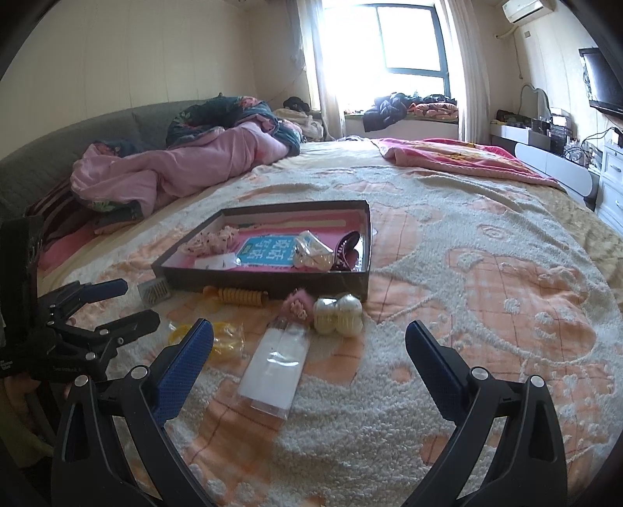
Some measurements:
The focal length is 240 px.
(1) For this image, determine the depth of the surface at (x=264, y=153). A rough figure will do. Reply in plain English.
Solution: It's roughly 101 cm from the lens.
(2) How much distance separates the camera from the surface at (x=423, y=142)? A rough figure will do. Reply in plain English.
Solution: Maybe 129 cm.
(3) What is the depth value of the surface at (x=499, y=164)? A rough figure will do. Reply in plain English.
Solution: About 68 cm from the camera.
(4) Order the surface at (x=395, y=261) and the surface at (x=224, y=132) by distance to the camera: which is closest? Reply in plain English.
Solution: The closer one is the surface at (x=395, y=261).
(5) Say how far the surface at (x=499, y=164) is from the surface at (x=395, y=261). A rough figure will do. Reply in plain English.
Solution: About 85 cm, straight-line.
